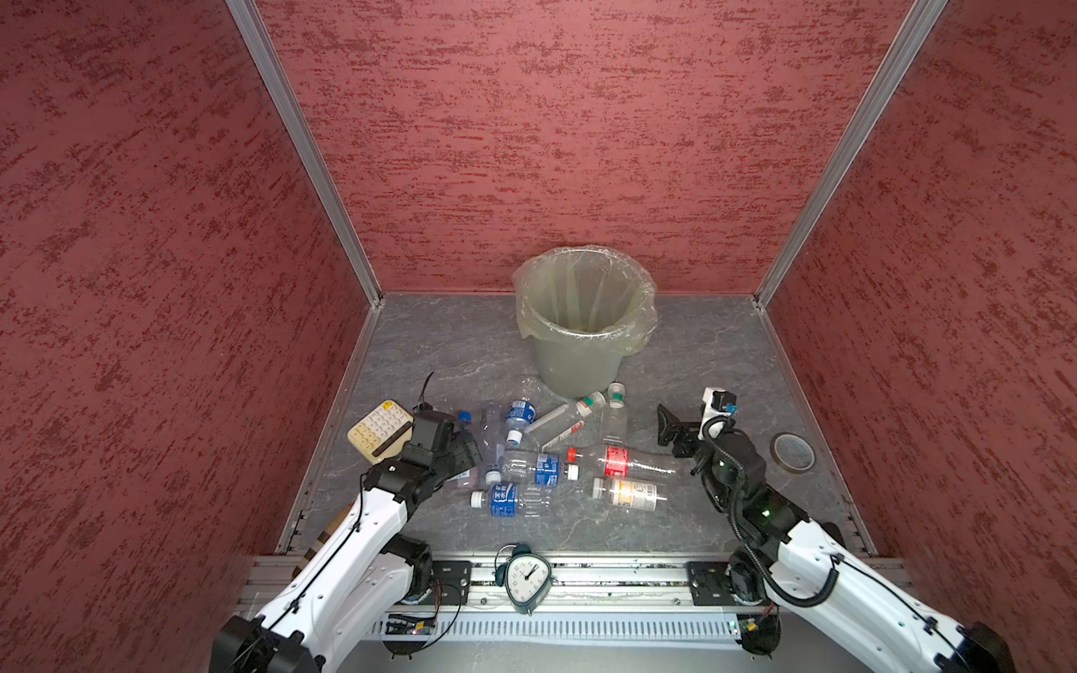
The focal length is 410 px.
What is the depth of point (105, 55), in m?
0.51
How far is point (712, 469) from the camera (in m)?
0.65
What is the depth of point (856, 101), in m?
0.84
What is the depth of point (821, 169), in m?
0.96
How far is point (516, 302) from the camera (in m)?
0.85
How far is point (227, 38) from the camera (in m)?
0.70
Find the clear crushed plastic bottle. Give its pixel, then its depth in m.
(492, 419), 0.945 m
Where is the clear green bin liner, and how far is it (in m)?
(607, 295), 0.973 m
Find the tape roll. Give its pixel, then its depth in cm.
(791, 449), 93.6 cm
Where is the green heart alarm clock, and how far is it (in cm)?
(525, 575), 73.1 cm
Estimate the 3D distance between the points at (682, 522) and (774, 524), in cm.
28.1
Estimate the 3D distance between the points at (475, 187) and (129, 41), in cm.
58.2
